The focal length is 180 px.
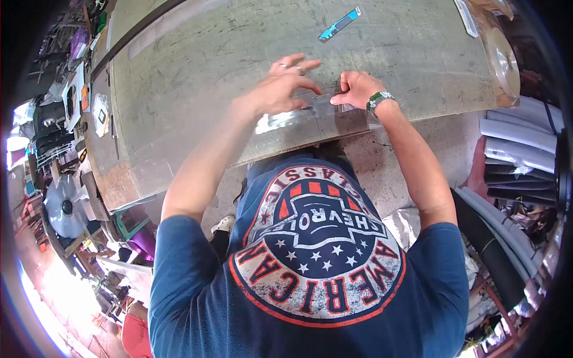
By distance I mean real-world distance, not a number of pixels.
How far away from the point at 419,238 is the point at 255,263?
26.7cm

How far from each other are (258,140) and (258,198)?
164 mm

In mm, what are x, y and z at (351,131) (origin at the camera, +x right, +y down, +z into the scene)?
(152, -111, 425)

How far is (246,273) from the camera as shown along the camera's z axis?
6.96 inches

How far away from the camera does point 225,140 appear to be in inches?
10.88

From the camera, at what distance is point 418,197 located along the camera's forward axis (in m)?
0.28

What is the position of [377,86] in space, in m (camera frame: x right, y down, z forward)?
(0.175, -0.179, 0.303)

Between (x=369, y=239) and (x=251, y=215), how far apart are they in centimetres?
19.9

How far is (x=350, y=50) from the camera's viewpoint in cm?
35.6

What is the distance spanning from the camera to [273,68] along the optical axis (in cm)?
31.7

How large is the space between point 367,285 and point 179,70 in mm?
586

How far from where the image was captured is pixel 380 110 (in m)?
0.29

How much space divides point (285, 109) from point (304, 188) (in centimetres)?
14.7

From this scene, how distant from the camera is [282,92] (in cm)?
29.0

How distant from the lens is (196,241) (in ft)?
0.78

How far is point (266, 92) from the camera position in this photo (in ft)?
0.92

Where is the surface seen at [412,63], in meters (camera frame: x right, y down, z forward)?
(0.340, -0.316, 0.352)
